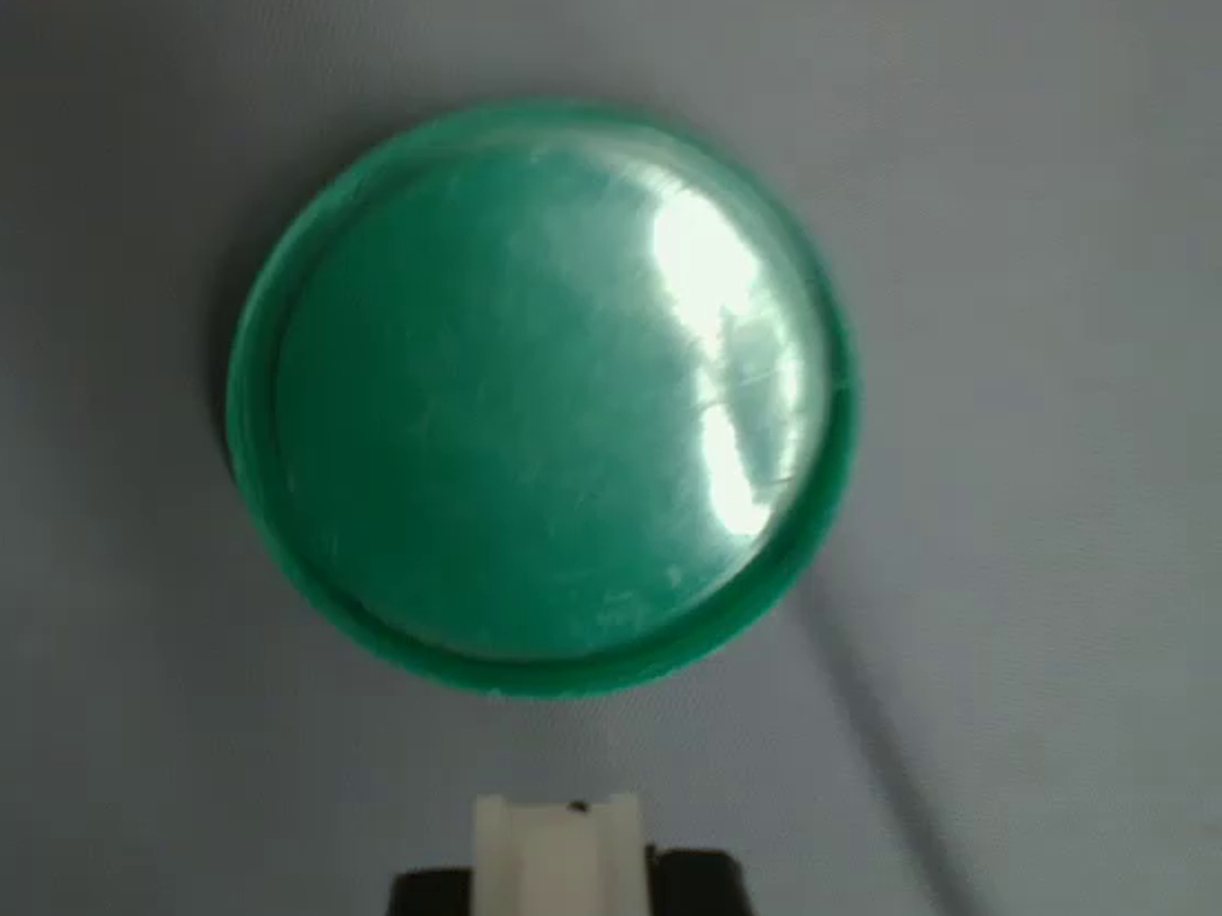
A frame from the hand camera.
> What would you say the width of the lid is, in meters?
Just about 0.088 meters.
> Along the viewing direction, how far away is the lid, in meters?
0.191 meters or so.
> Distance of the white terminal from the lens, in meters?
Close to 0.106 meters.
